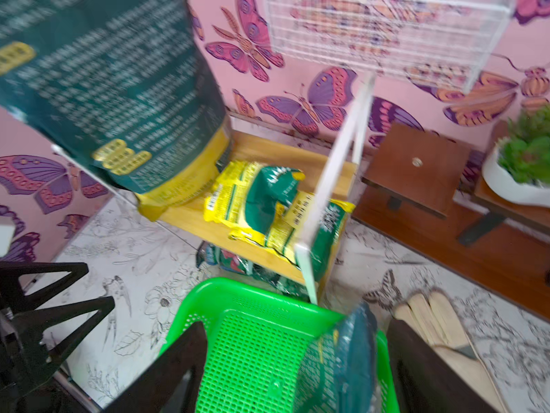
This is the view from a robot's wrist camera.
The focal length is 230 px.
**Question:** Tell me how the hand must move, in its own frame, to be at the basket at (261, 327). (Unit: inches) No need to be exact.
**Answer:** left: 3, down: 13, forward: 10

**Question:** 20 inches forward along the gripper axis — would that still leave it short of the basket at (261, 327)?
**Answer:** no

